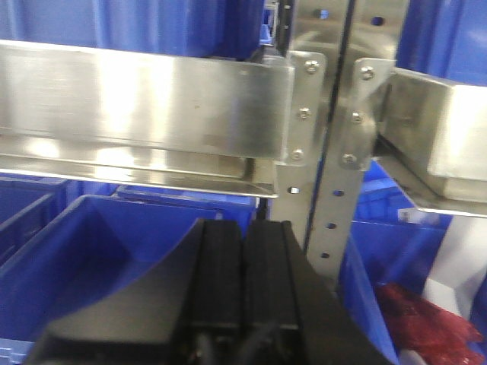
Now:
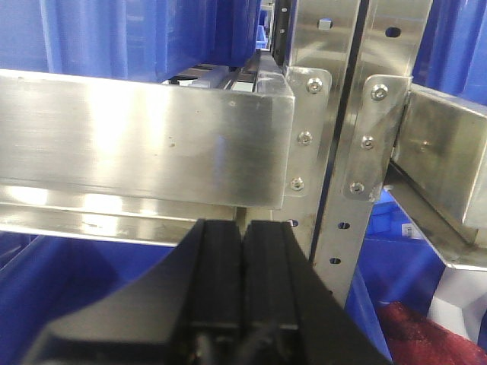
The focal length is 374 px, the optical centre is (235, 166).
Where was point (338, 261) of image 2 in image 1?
[334, 226]
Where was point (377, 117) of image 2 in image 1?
[366, 95]
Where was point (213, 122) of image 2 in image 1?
[229, 88]
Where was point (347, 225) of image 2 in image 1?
[341, 193]
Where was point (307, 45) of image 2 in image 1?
[304, 33]
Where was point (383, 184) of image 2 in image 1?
[372, 155]
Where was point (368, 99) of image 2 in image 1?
[358, 79]
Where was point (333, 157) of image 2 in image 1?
[328, 132]
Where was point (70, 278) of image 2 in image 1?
[86, 258]
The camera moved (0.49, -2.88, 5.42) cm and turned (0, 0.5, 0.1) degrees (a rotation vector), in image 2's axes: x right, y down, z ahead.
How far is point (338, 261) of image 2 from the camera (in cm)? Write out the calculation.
Match in image 1: (334, 226)
Lens distortion: small
Corrected for the turn = (334, 226) rotated by (0, -0.5, -0.1) degrees = (331, 226)
Parallax in y = 226 - 261 = -35 px
Pixels from centre = 226 - 166 = 60 px
Depth = (focal length * move down - pixels from centre * move ahead) / parallax = (374 * (-2.88) - 60 * 5.42) / (-35) = (-1077.12 - 325.2) / (-35) = -1402.32 / (-35) = 40.1 cm
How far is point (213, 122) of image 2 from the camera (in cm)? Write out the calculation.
Match in image 1: (229, 88)
Lens distortion: small
Corrected for the turn = (229, 88) rotated by (0, -0.5, -0.1) degrees = (226, 88)
Parallax in y = 88 - 122 = -34 px
Pixels from centre = 88 - 166 = -78 px
Depth = (focal length * move down - pixels from centre * move ahead) / parallax = (374 * (-2.88) - (-78) * 5.42) / (-34) = (-1077.12 - (-422.76)) / (-34) = -654.36 / (-34) = 19.2 cm
